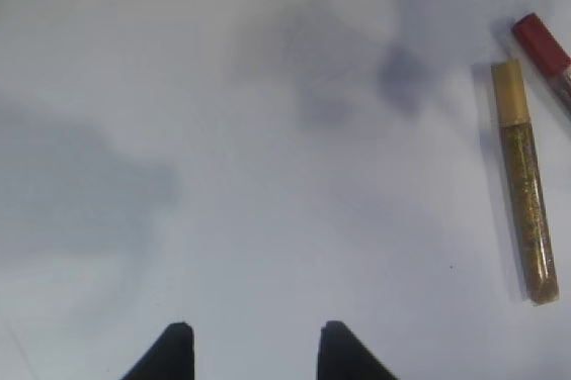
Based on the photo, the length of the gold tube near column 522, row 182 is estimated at 12.7 cm.
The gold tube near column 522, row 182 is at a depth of 25.8 cm.
